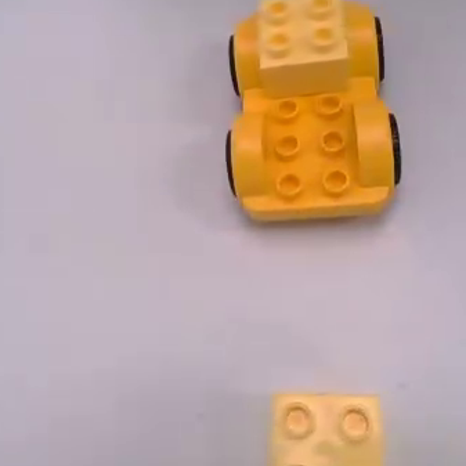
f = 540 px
To center on the block @ (325, 447), the arm must translate right.
Seen from the hand camera, aiming at the block @ (325, 447) calls for a shift down.
